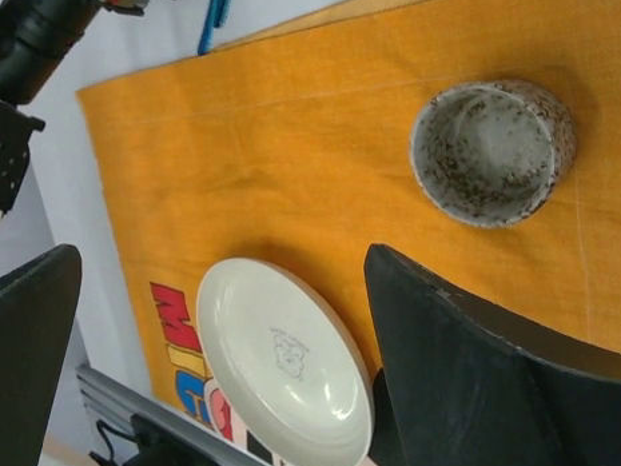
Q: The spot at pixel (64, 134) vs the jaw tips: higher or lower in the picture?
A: Higher
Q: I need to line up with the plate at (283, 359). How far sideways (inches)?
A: 1.9 right
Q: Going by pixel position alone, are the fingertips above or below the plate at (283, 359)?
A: Above
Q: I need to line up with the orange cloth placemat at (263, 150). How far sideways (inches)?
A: 1.1 right
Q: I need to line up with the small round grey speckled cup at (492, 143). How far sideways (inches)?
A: 5.5 right
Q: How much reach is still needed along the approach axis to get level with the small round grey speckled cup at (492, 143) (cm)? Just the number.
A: 11.2
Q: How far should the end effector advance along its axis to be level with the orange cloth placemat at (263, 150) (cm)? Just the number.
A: 20.4
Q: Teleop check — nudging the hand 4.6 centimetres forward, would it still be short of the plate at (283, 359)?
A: Yes
